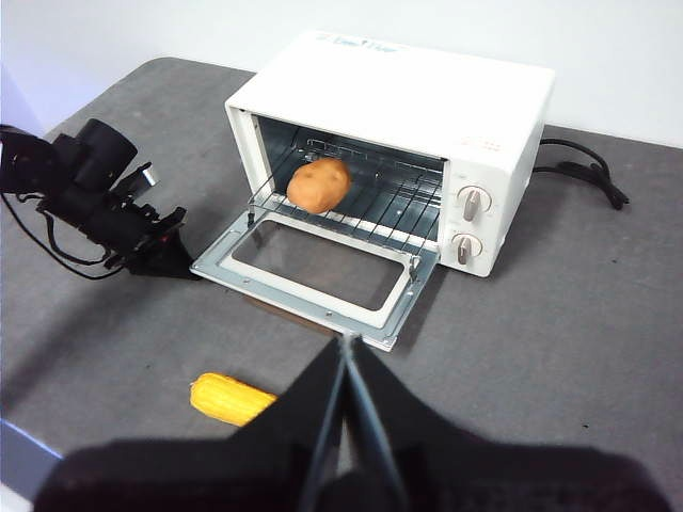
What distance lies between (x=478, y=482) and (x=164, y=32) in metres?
1.222

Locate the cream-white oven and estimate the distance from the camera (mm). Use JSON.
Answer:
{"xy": [406, 86], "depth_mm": 597}

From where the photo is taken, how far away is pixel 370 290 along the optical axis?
649mm

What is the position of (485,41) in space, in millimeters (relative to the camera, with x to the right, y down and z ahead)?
(223, -354, 800)

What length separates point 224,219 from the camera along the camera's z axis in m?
0.759

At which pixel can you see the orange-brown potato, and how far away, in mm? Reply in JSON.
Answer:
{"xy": [318, 185], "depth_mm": 592}

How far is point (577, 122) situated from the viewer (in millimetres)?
843

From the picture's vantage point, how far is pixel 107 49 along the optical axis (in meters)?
1.188

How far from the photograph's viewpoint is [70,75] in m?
1.324

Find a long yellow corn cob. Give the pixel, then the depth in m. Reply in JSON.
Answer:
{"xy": [229, 398], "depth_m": 0.516}

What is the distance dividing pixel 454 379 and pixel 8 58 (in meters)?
1.562

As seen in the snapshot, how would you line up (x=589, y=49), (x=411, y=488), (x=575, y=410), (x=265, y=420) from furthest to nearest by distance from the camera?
1. (x=589, y=49)
2. (x=575, y=410)
3. (x=265, y=420)
4. (x=411, y=488)

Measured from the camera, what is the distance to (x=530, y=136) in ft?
1.731

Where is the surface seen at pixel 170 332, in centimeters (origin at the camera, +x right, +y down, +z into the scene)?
(-23.4, 10.1, 62.7)

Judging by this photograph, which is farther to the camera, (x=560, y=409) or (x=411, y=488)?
(x=560, y=409)

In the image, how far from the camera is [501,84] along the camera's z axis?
584 mm

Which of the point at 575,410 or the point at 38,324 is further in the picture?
the point at 38,324

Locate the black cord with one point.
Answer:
(582, 164)

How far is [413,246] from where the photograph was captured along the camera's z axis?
0.640 m

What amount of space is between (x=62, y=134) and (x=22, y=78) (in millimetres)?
1173

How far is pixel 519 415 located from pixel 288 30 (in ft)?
2.622
